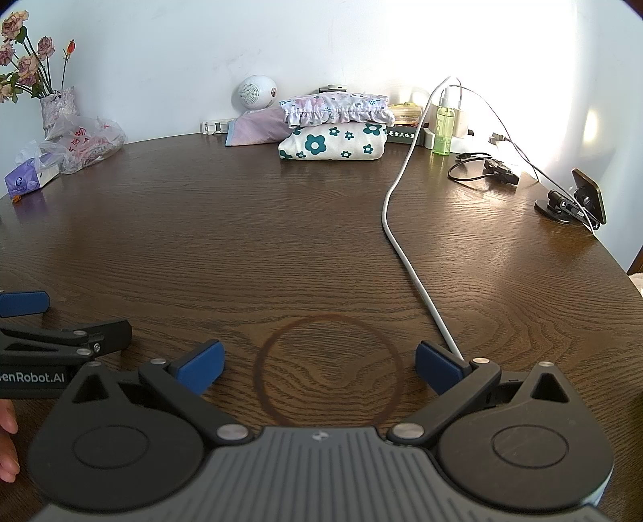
The range from the camera to the surface at x=289, y=396 is five inches.
In camera coordinates, the surface at x=398, y=187 has a depth of fourteen inches.
From the viewpoint of this photo, the surface at x=456, y=242 is ten inches away.
Of the surface at x=140, y=211 and the surface at x=156, y=275, the more remote from the camera is the surface at x=140, y=211.
From the lens, the surface at x=373, y=320 is about seven inches away.
The segment joining the surface at x=156, y=275 and the surface at x=373, y=320 has a length of seven inches.
The depth of the surface at x=486, y=336 is seven inches.
